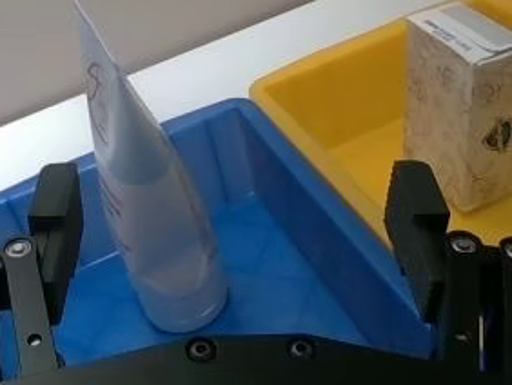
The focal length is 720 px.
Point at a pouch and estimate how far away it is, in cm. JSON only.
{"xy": [147, 218], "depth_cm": 28.0}
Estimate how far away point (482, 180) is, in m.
0.383
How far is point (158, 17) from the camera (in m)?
0.574
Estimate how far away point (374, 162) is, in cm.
44.3
